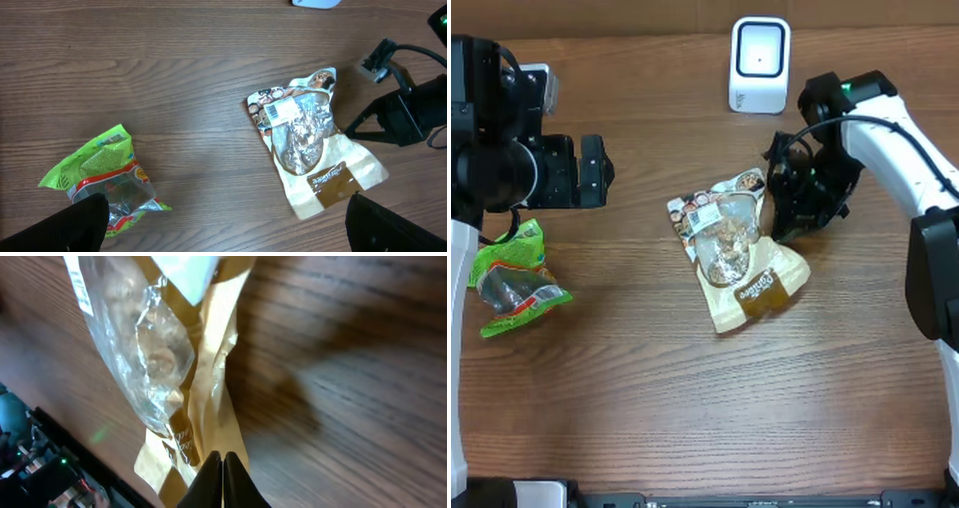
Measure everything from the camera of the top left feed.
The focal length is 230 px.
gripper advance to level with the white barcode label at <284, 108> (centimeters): 27.6
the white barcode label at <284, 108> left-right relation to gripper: right
